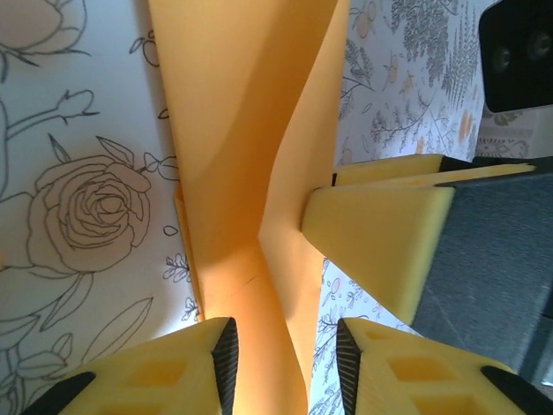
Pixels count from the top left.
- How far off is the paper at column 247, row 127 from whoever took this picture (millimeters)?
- The camera is 103 mm from the paper at column 247, row 127.
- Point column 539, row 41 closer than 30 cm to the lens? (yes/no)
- yes
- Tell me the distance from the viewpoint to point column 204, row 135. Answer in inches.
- 3.6 in or so.
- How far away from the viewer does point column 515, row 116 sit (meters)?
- It's roughly 0.529 m from the lens.
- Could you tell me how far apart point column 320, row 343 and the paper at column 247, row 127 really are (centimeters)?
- Straight line: 13.2 cm.
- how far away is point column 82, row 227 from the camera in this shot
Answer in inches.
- The depth is 2.9 in.
